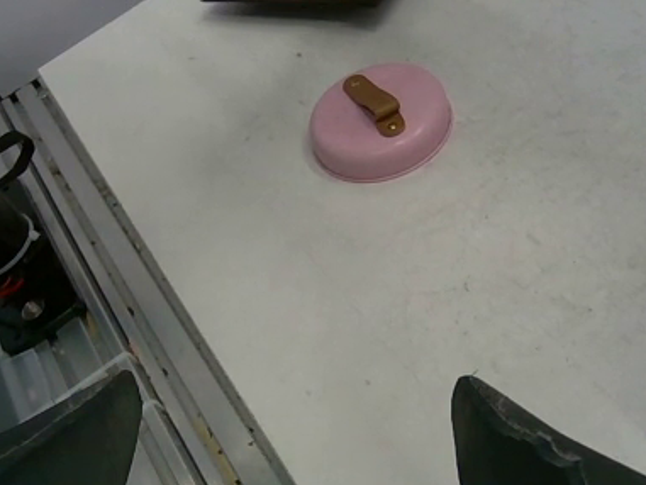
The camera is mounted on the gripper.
How far is point [280, 462] from me, looking through this camera? In millimeters, please. Number only.
Answer: 387
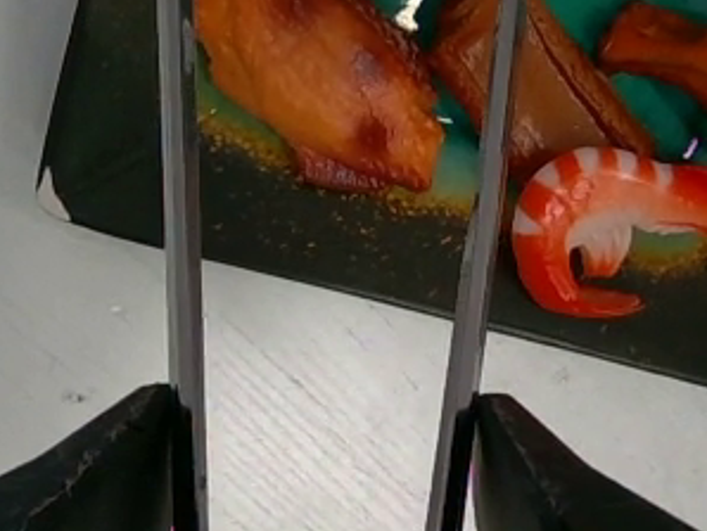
How far is point [238, 342] from me, looking through this camera? In millimeters, please. Number only.
Answer: 266
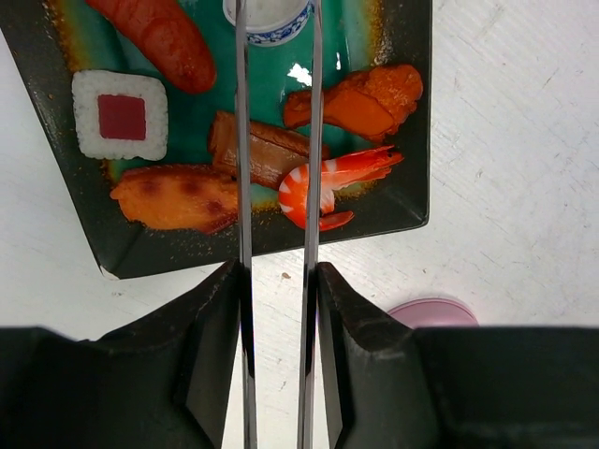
How far is point [74, 263] from me, looking through this camera? In millimeters, please. Number only.
Answer: 246
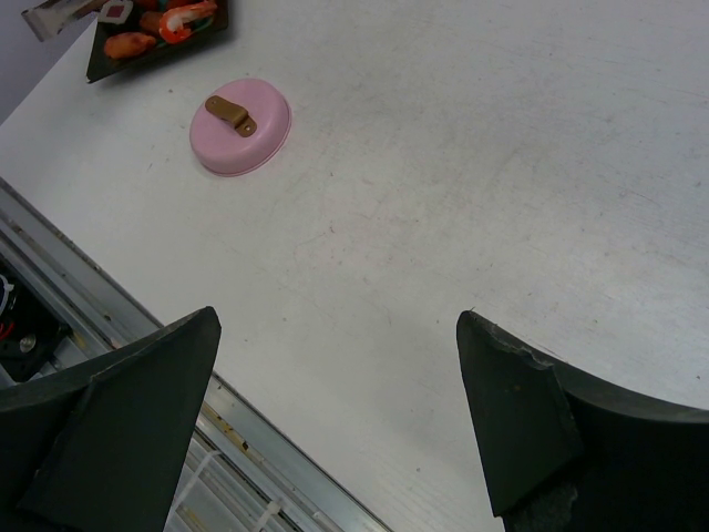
How far is point [324, 246] from me, looking through this camera? In millimeters, please. Number only.
Answer: 377
